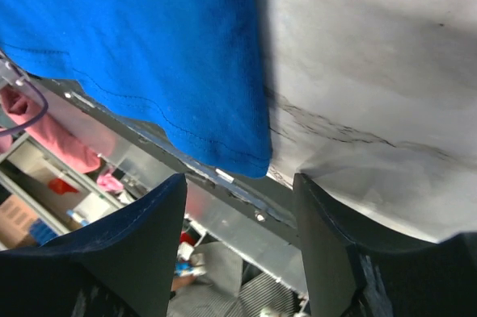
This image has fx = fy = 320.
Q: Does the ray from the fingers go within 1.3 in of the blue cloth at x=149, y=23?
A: Nope
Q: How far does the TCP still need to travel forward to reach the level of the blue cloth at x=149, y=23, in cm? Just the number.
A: 1.6
